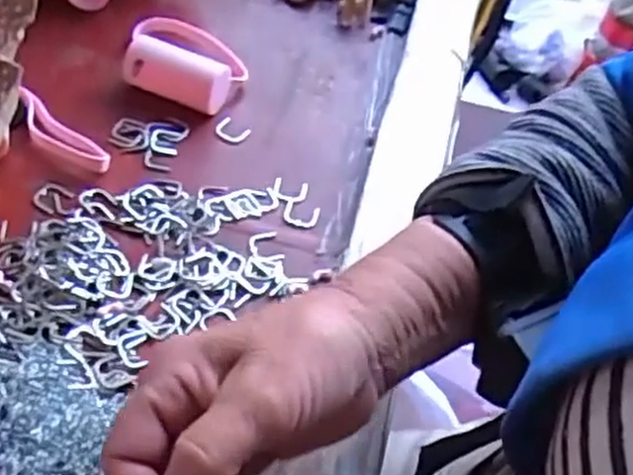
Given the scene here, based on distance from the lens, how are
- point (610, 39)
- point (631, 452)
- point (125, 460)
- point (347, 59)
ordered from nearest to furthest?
1. point (631, 452)
2. point (125, 460)
3. point (347, 59)
4. point (610, 39)

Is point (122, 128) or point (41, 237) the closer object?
point (41, 237)

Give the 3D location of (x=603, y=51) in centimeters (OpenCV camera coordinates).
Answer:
(44.8, -29.0, 127.8)

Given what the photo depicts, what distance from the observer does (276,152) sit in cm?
46.8

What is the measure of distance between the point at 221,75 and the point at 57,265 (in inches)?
6.51

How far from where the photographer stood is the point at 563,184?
1.036 ft

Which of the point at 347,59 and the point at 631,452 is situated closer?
the point at 631,452

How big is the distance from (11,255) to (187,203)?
0.331 ft

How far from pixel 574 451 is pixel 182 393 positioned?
12.0 cm

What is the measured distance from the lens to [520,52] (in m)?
1.308

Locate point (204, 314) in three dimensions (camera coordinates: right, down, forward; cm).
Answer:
(-5.8, 3.9, 38.4)

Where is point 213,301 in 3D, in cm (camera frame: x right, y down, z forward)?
(-5.4, 3.3, 39.0)

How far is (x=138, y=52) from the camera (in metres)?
0.475

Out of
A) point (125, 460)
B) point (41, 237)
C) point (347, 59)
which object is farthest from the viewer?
point (347, 59)

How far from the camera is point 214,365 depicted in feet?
0.827

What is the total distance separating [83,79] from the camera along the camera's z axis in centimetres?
49.3

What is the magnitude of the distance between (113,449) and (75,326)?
0.133 meters

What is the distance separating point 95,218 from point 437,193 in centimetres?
19.2

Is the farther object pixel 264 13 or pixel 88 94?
pixel 264 13

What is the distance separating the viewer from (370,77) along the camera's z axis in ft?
1.739

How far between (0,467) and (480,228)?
0.223 metres

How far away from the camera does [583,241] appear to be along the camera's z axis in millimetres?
313

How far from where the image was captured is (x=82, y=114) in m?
0.468
